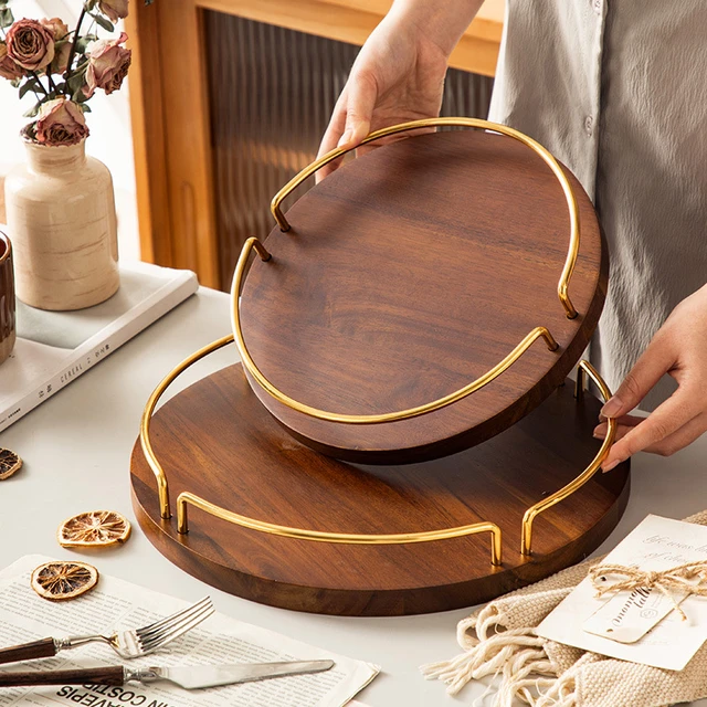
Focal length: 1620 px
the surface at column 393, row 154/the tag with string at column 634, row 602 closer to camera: The tag with string at column 634, row 602.
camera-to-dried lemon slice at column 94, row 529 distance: 98.7 centimeters.
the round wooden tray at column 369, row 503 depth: 97.6 centimeters.
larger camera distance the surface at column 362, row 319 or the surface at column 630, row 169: The surface at column 630, row 169.
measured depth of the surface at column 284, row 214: 108.8 centimeters.
